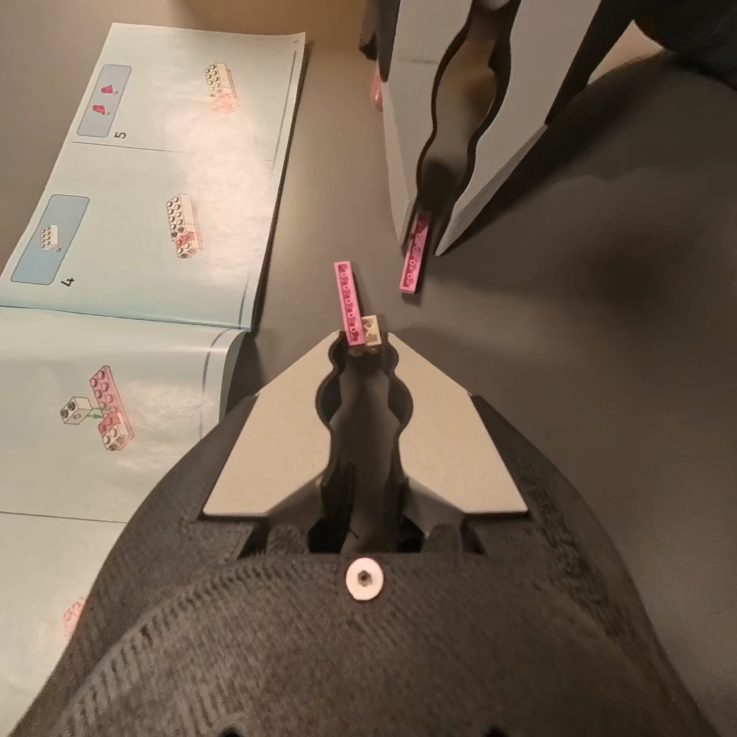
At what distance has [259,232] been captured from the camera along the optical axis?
0.542 feet

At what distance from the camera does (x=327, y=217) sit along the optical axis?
170 millimetres

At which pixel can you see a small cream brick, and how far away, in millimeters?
(372, 329), 148 millimeters

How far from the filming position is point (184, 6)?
204 mm

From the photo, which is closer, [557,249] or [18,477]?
[18,477]

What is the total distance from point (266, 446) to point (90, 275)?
155 millimetres

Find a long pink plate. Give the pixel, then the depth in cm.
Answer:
[349,303], 15.0 cm

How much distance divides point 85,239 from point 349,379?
15.7 cm

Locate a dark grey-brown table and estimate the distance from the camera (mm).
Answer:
(558,359), 154 mm

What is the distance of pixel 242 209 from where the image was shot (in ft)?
0.55

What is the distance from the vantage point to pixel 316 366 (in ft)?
0.36

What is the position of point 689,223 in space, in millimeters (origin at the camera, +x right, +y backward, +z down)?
(180, -173, -81)

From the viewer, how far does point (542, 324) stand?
0.518 ft

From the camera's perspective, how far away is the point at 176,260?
16.0cm

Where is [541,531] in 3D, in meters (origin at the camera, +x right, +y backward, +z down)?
(0.034, -0.061, 0.032)

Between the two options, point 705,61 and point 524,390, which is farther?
point 705,61

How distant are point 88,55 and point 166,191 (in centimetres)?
11.8

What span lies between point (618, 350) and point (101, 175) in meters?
0.29

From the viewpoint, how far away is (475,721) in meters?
0.04

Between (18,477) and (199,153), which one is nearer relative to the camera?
(18,477)
